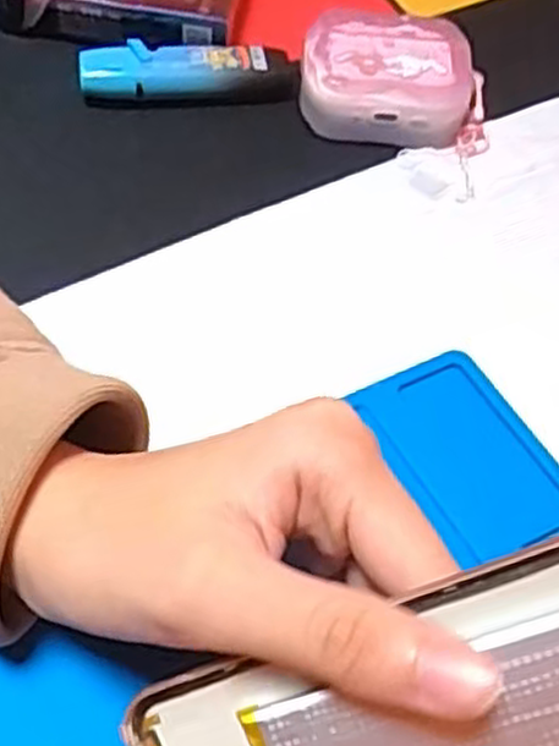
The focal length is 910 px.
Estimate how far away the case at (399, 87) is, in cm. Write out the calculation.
Edge pixels: (299, 78), (478, 78)
Physical size: about 7.0 cm
Size in pixels = 478 - 299 = 179 px
Distance from the camera = focal length * physical size / size in pixels = 910 * 7.0 / 179 = 35.6 cm
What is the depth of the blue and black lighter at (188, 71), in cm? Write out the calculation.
Edge pixels: (78, 71), (298, 71)
Physical size: about 8.8 cm
Size in pixels = 298 - 78 = 220 px
Distance from the camera = focal length * physical size / size in pixels = 910 * 8.8 / 220 = 36.4 cm
